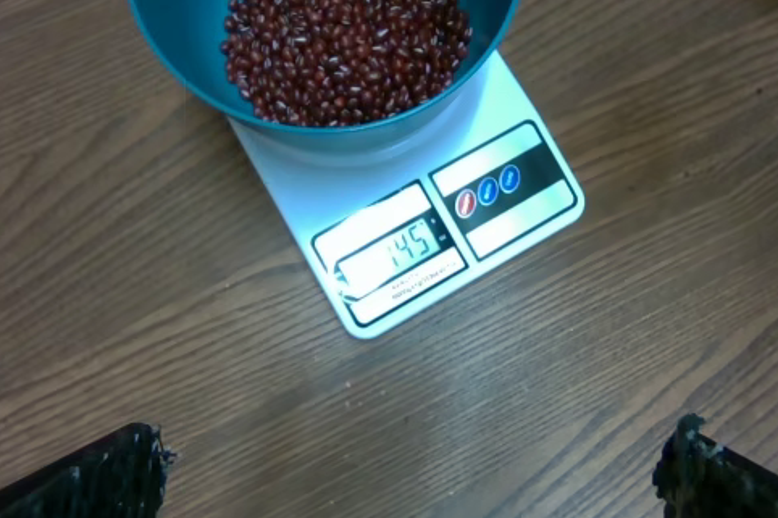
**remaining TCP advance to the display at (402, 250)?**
7.5 inches

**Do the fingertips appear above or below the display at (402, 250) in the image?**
Below

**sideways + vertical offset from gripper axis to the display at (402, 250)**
Left 0.4 inches / down 1.8 inches

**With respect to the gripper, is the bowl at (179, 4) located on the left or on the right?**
Left

